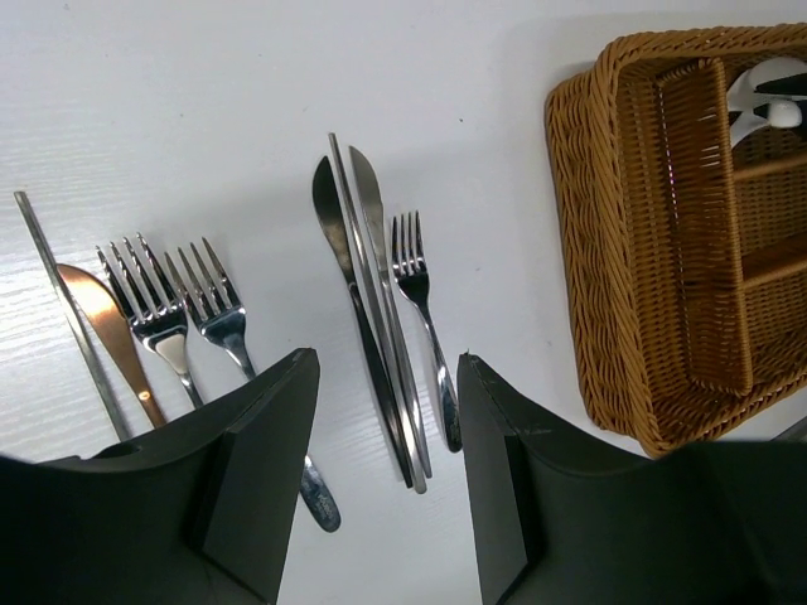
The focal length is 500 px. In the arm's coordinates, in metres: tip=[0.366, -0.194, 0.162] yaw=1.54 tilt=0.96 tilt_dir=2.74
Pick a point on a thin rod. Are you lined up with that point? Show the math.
Thin rod: pixel (63, 294)
Going straight down, the gripper lands at: (275, 332)
Error right in the image ≈ -0.102 m
Error up in the image ≈ 0.021 m
Image right, in the arm's axes = (cos(yaw), sin(yaw)) = (cos(1.54), sin(1.54)) = (0.031, 1.000)
Image up, in the arm's axes = (-sin(yaw), cos(yaw)) = (-1.000, 0.031)
Move = error right * image right + error up * image up = -0.102 * (0.031, 1.000) + 0.021 * (-1.000, 0.031) = (-0.024, -0.101) m
Target = tip + move = (0.366, -0.194) + (-0.024, -0.101) = (0.342, -0.295) m
Distance to move = sqrt((-0.024)^2 + (-0.101)^2) = 0.104 m
Lined up (within 0.02 m)? 0.104 >= 0.02, so no
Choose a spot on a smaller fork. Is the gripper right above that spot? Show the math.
Smaller fork: pixel (419, 290)
Going straight down, the gripper lands at: (275, 332)
Error right in the image ≈ 0.090 m
Error up in the image ≈ 0.025 m
Image right, in the arm's axes = (cos(yaw), sin(yaw)) = (cos(1.54), sin(1.54)) = (0.031, 1.000)
Image up, in the arm's axes = (-sin(yaw), cos(yaw)) = (-1.000, 0.031)
Move = error right * image right + error up * image up = 0.090 * (0.031, 1.000) + 0.025 * (-1.000, 0.031) = (-0.022, 0.091) m
Target = tip + move = (0.366, -0.194) + (-0.022, 0.091) = (0.344, -0.103) m
Distance to move = sqrt((-0.022)^2 + 0.091^2) = 0.094 m
Lined up (within 0.02 m)? 0.094 >= 0.02, so no
